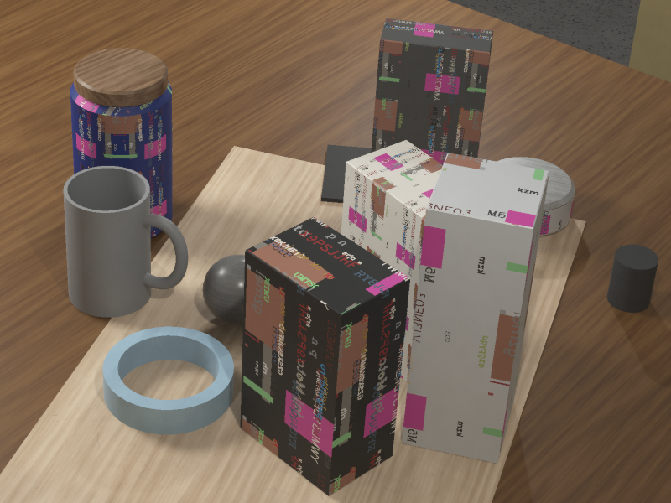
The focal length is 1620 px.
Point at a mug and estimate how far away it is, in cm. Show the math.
Pixel: (114, 241)
Edge pixels: (122, 167), (130, 313)
Apparent span = sqrt((130 - 122)^2 + (313 - 167)^2) = 146 px
Actual span: about 11.7 cm
Depth = focal length * actual span / apparent span = 1620 * 11.7 / 146 = 129.8 cm
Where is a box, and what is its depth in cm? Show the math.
Pixel: (322, 353)
Edge pixels: (320, 488), (328, 226)
Apparent span = sqrt((328 - 320)^2 + (488 - 226)^2) = 262 px
Actual span: about 18.7 cm
Depth = focal length * actual span / apparent span = 1620 * 18.7 / 262 = 115.6 cm
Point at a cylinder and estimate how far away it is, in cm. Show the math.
Pixel: (632, 278)
Edge pixels: (626, 311), (639, 246)
Apparent span = sqrt((639 - 626)^2 + (311 - 246)^2) = 66 px
Actual span: about 5.5 cm
Depth = focal length * actual span / apparent span = 1620 * 5.5 / 66 = 135.0 cm
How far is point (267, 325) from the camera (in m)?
1.12
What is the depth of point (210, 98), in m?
1.59
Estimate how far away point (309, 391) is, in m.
1.11
